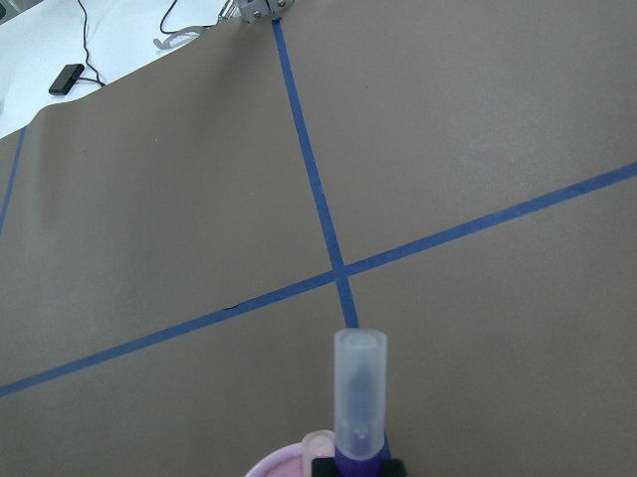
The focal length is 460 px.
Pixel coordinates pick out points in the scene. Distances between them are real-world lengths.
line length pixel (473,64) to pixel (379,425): 14.5 inches
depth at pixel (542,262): 12.3 inches
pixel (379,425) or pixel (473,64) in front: pixel (379,425)
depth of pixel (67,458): 14.6 inches
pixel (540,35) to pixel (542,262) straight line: 8.7 inches
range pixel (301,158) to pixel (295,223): 2.8 inches
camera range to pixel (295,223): 15.9 inches
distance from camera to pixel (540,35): 15.9 inches
